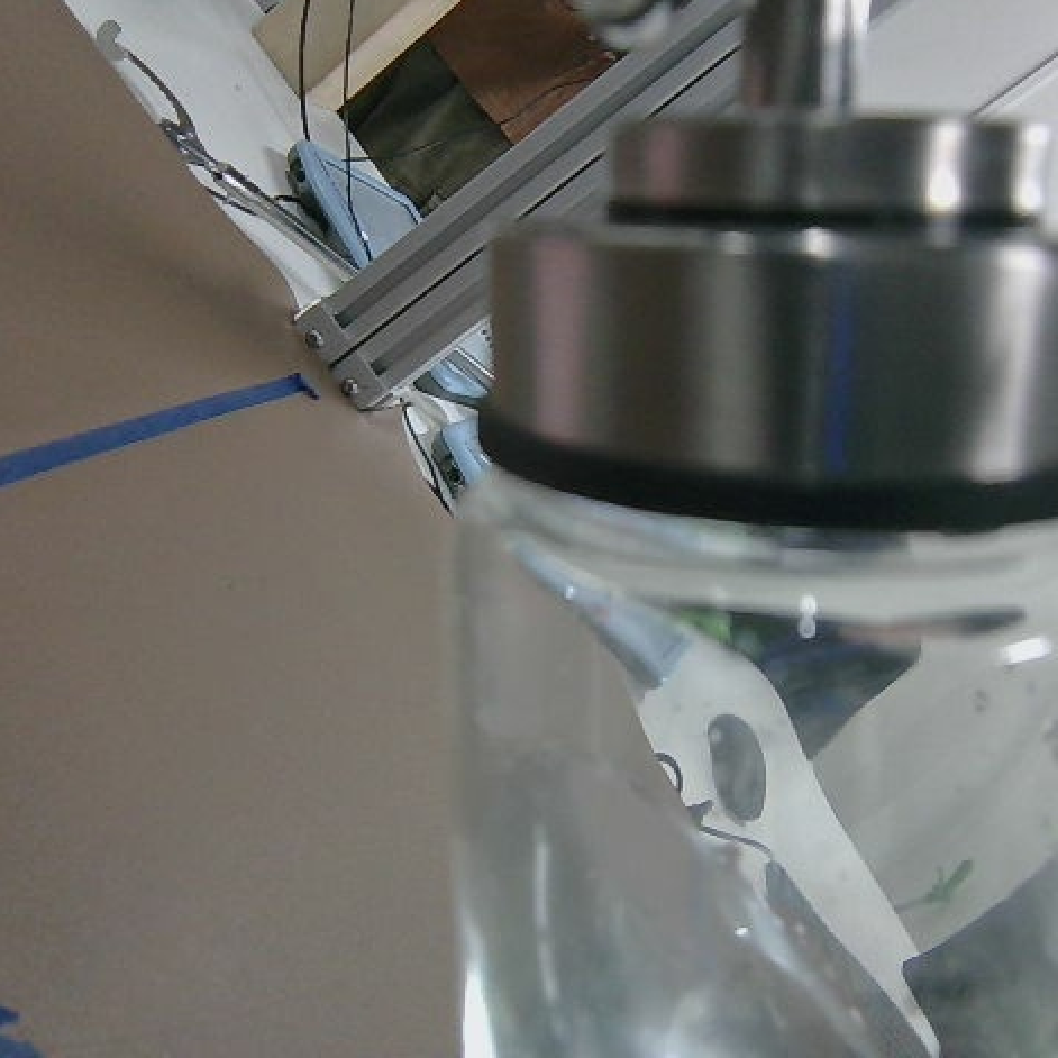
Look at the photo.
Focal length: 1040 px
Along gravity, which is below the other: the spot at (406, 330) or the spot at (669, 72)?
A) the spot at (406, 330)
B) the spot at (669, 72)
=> A) the spot at (406, 330)
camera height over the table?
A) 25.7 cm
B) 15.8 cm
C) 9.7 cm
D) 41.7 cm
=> A) 25.7 cm
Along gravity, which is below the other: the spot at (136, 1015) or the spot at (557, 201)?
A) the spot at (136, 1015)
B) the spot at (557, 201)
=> A) the spot at (136, 1015)
